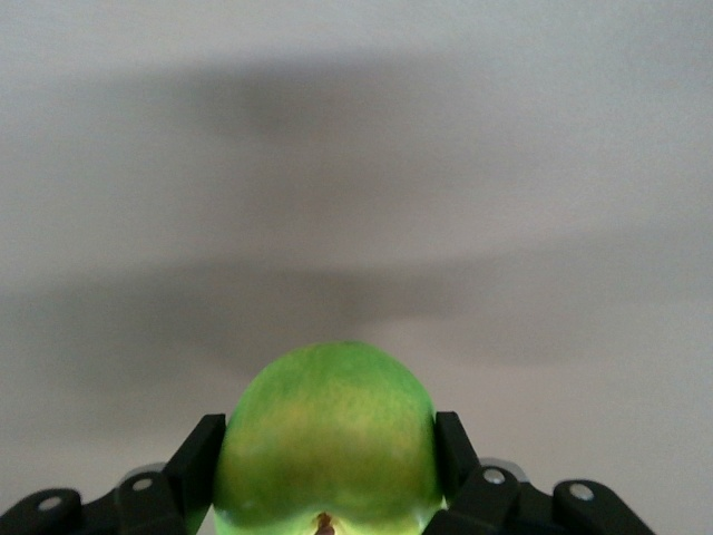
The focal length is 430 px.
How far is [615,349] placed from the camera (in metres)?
0.264

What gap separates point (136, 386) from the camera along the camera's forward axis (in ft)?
0.967

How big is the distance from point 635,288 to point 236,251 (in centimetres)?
22.4

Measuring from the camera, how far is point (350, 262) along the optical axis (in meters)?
0.238

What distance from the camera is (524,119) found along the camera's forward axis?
0.645 ft

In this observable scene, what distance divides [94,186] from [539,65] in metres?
0.222

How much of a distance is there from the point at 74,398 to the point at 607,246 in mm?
358

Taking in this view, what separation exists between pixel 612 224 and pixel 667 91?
0.212 ft

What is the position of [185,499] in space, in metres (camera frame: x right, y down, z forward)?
(-0.048, 0.063, 0.117)

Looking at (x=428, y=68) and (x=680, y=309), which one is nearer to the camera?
(x=428, y=68)

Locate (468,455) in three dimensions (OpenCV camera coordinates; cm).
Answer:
(3.1, 5.3, 12.1)

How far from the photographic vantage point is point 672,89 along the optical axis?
0.616 feet

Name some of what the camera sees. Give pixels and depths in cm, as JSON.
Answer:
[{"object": "small round bright green apple", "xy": [325, 446], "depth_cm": 12.5}]

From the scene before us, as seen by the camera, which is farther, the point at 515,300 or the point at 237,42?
the point at 515,300

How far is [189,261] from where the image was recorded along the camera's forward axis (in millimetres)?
242

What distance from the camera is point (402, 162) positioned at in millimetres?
209

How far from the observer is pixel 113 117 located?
0.202 meters

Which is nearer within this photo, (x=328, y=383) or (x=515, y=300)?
(x=328, y=383)
